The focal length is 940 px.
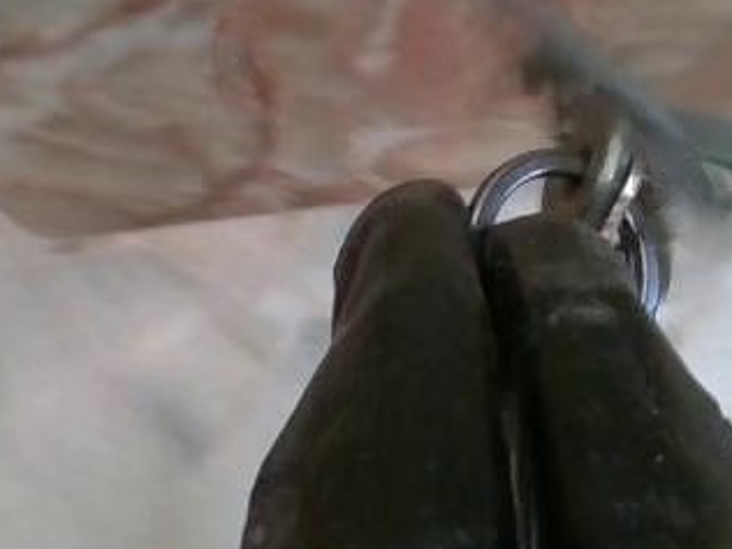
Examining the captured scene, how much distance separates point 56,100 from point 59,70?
22 mm

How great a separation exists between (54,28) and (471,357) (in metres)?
0.31

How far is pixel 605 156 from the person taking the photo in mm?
105

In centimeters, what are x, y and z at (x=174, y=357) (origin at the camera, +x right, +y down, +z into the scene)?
(-15.1, 6.5, 75.9)

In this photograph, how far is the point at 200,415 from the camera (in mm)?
740

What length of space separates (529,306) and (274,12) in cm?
29.0

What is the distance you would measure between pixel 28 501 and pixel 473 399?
0.74 meters

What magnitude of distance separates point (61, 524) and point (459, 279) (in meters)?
0.71

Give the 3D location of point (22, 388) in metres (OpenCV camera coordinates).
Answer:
(-0.275, 0.090, 0.775)

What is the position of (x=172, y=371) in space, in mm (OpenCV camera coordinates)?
(-152, 76, 756)

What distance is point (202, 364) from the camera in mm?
754

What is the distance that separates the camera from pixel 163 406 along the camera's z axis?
0.75m

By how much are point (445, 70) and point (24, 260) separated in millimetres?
536

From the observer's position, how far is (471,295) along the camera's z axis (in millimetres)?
73

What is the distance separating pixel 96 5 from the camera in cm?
32.6

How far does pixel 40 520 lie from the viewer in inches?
28.63

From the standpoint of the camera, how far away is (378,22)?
1.147 feet

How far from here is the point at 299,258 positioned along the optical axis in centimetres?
76.6
